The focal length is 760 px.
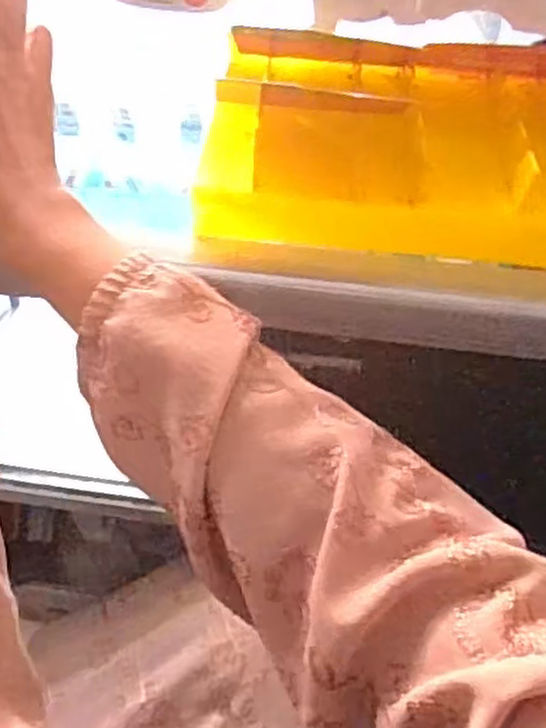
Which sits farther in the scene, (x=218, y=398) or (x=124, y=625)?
(x=124, y=625)

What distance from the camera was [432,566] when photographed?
29.4cm

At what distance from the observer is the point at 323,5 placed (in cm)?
47.7

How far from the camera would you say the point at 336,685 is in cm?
31.0

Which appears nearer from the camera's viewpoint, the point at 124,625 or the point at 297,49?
the point at 297,49

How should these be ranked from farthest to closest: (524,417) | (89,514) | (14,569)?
(14,569) → (524,417) → (89,514)

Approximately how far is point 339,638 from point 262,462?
0.235 feet

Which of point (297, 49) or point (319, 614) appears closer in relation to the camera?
point (319, 614)

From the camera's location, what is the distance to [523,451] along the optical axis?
2.763ft

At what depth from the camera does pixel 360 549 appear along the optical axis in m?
0.308

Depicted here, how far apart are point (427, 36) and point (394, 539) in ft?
1.142

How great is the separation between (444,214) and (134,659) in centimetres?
49.1

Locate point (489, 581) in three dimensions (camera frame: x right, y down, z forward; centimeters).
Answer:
(7.7, 7.7, 29.0)

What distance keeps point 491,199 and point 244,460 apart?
175mm

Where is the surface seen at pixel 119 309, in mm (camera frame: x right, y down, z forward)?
(-68, -24, 334)

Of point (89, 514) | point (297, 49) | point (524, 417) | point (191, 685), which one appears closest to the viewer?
point (297, 49)

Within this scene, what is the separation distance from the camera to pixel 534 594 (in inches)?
11.23

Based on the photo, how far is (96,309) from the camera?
338 millimetres

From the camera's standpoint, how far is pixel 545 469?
83.2cm

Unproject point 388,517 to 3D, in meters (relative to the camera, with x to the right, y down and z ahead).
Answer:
(0.045, 0.059, 0.312)

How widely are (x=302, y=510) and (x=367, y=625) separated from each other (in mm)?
49

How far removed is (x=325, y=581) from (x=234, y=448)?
0.208ft

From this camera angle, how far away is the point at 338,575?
306 mm
